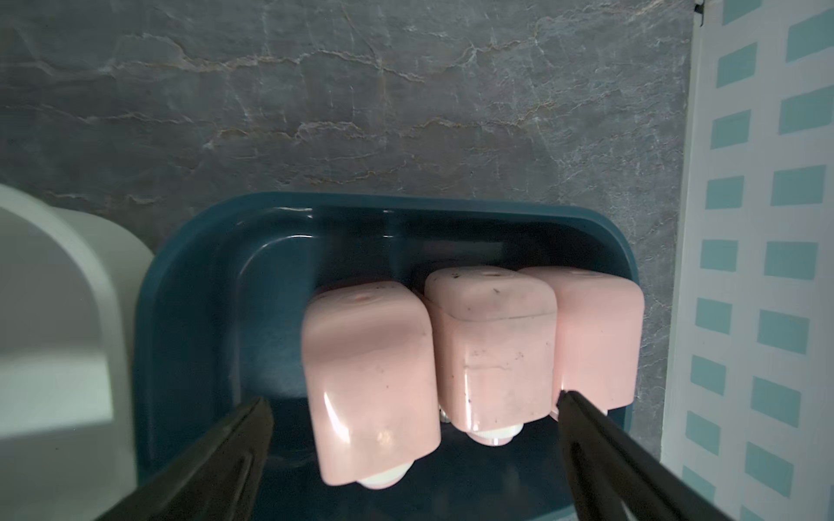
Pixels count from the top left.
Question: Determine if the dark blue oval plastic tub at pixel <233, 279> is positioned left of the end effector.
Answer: Yes.

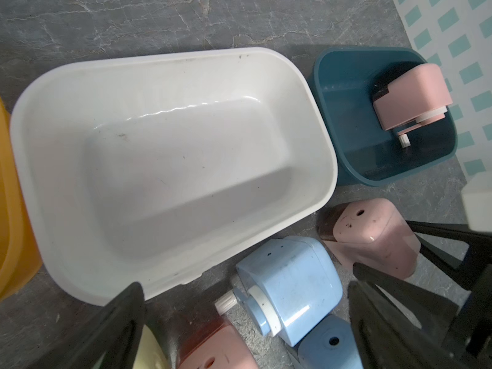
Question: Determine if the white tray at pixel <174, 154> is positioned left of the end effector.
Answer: Yes.

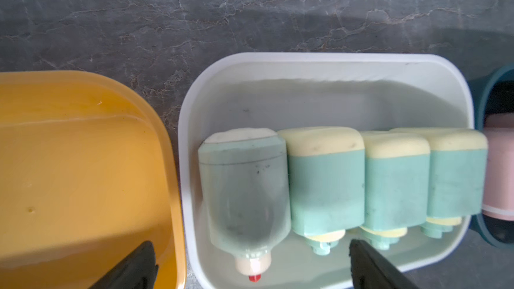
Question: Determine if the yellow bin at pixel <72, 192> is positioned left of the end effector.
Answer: Yes.

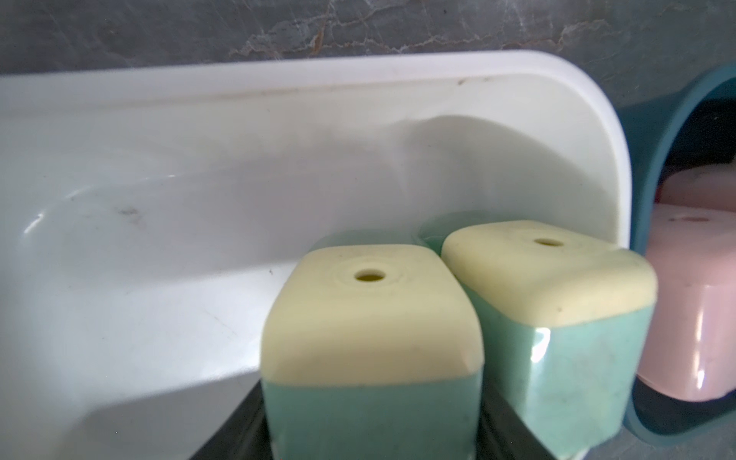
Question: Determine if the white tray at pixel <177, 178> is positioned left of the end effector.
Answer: Yes.

